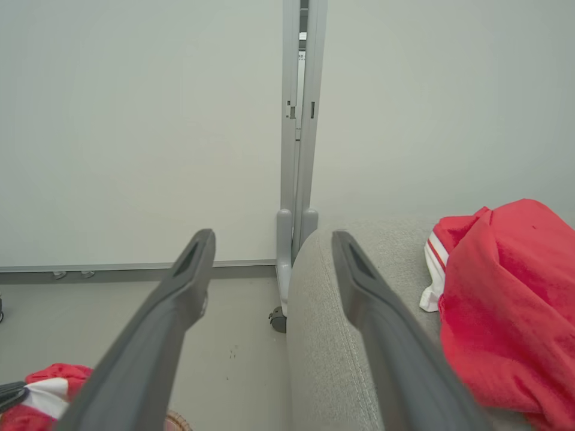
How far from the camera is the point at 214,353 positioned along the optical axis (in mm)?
636

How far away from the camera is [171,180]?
69.2 cm

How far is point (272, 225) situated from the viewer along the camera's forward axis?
779mm

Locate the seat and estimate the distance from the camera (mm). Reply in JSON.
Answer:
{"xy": [323, 335], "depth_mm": 333}

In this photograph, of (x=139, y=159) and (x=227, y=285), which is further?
(x=227, y=285)

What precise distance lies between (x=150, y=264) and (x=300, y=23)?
2.297 feet

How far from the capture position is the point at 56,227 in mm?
708

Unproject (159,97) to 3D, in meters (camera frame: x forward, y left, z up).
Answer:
(0.608, 0.277, 0.254)

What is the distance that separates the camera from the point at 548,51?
2.152ft

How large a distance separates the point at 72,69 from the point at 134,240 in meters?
0.420

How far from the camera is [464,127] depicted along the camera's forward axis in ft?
2.342

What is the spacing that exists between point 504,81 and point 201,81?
66.4cm

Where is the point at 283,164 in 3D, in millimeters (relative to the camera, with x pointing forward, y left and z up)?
(711, 11, 122)

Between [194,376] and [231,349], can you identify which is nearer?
[194,376]

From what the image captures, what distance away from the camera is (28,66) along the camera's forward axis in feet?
1.782

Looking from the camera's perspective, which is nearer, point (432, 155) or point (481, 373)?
point (481, 373)

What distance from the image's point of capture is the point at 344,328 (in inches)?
12.44

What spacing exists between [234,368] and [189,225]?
358 mm
